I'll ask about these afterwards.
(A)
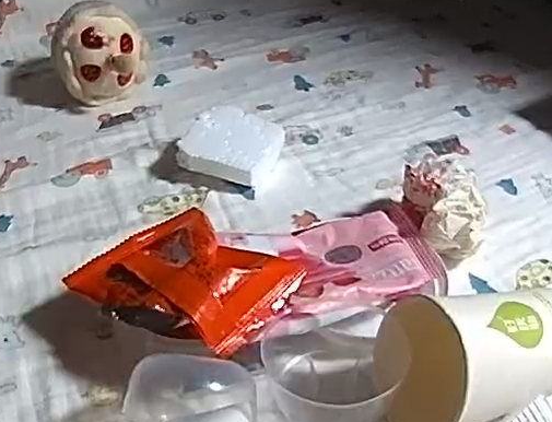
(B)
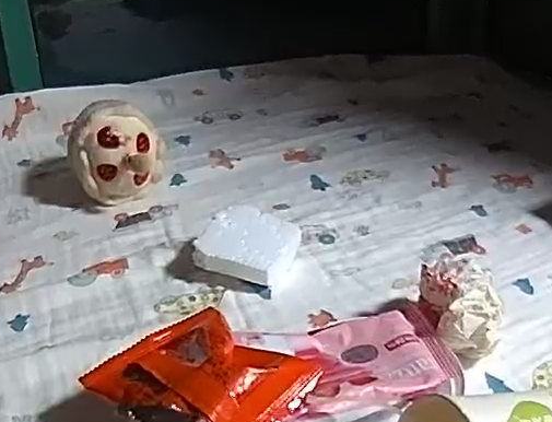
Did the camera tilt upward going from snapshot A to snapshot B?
Yes.
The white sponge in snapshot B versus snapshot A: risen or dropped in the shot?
Dropped.
